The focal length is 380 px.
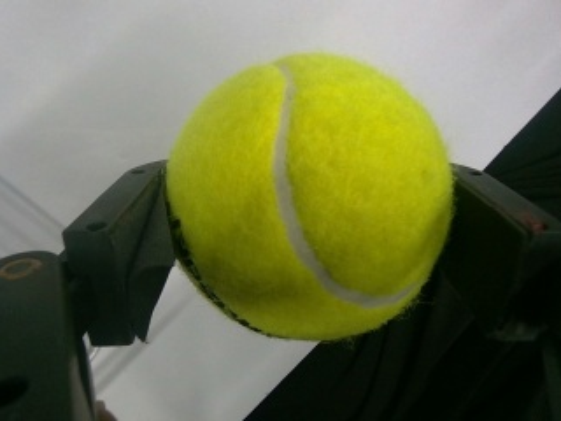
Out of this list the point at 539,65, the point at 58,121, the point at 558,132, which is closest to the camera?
the point at 58,121

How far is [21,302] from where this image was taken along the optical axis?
0.062 m

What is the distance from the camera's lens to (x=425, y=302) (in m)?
0.314

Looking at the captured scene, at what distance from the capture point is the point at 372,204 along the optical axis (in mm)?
72

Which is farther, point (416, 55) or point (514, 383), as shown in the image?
point (514, 383)

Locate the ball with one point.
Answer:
(309, 197)

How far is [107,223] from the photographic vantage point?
0.242 ft

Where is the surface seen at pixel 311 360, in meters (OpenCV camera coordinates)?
(0.025, 0.120, 0.304)

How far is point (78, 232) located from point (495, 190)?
9.2cm

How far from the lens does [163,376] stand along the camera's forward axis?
226mm

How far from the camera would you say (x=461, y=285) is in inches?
3.72

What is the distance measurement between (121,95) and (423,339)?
0.292 metres

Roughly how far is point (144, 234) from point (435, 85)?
0.222 metres

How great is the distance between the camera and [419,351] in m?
0.324

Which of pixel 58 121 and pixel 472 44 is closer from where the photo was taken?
pixel 58 121

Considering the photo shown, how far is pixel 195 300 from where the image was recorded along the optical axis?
0.732 ft

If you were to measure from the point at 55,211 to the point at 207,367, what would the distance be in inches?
4.94

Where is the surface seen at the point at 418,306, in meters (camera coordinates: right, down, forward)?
(0.115, 0.080, 0.316)
